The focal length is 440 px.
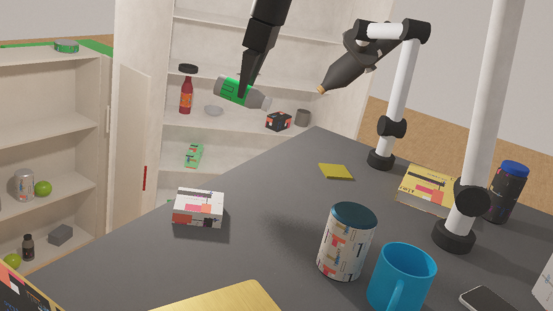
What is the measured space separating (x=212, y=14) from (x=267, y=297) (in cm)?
185.3

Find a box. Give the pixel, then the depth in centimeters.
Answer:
[198,208], 76.3 centimeters

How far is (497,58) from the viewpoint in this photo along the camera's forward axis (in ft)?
2.354

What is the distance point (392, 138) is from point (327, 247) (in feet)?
1.642

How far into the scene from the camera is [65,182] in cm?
194.1

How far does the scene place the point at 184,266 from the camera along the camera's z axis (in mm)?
667

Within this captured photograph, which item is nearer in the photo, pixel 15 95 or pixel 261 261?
pixel 261 261

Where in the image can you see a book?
(427, 190)

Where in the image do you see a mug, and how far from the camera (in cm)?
[400,281], 61.8 cm

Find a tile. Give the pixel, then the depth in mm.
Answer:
[335, 171], 1059 mm

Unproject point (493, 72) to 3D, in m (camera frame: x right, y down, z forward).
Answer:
(0.356, -0.136, 0.727)

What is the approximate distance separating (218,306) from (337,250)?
7.91 inches

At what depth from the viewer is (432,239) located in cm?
86.7

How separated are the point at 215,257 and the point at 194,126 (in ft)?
5.220

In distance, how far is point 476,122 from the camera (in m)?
0.768

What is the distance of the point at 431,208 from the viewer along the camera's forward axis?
0.971m

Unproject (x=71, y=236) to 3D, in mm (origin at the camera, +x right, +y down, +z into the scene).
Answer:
(-955, 376, 2071)

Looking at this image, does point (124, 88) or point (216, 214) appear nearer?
point (216, 214)

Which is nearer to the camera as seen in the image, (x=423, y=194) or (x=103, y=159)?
(x=423, y=194)

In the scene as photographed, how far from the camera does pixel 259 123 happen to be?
2.441 m

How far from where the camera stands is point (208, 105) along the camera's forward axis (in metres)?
2.437
